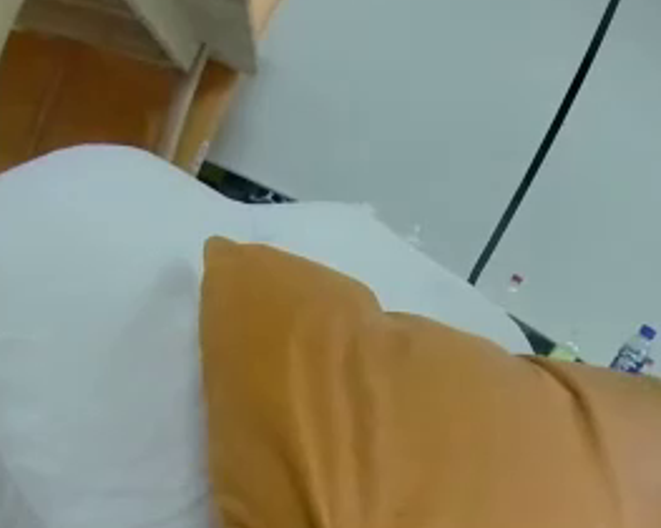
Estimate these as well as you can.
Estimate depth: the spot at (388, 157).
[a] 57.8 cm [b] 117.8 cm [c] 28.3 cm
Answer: b
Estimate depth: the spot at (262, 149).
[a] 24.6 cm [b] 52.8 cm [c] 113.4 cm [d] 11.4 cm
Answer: c
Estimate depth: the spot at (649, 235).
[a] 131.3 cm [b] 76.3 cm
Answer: a
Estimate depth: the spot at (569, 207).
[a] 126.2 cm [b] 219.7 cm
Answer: a
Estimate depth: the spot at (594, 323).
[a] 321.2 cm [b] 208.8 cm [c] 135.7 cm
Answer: c
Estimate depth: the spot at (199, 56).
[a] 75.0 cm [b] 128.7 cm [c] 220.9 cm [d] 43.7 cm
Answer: a
